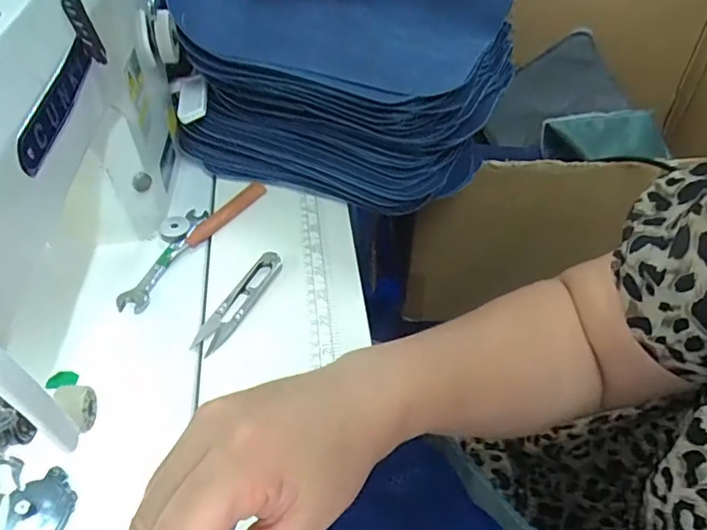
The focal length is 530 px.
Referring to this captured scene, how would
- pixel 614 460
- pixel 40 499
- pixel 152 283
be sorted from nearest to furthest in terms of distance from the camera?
pixel 40 499 → pixel 614 460 → pixel 152 283

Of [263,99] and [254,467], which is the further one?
[263,99]

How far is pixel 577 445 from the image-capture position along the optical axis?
1.404 ft

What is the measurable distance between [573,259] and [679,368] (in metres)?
0.352

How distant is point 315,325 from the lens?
39.9cm

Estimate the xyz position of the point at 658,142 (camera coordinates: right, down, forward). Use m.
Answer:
(0.547, -0.219, 0.957)

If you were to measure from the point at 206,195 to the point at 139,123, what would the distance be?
0.344 ft

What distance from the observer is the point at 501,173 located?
1.813ft

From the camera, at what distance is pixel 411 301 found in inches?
28.04

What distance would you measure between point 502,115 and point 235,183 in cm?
66.2

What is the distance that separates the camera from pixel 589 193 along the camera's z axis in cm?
56.6

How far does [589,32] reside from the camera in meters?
0.985

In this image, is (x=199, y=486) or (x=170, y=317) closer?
(x=199, y=486)

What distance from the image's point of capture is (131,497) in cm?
31.0

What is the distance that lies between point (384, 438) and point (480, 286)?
0.476 m

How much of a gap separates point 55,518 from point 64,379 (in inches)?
3.87

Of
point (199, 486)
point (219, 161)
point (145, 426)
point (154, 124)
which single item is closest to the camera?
point (199, 486)

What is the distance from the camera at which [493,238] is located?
622 mm

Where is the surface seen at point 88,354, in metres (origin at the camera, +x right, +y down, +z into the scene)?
(-0.188, 0.063, 0.378)

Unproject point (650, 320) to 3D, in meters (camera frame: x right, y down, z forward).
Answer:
(0.161, 0.030, 0.289)

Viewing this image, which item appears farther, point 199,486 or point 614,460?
point 614,460

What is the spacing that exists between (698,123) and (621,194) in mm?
547

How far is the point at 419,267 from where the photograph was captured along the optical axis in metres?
0.665
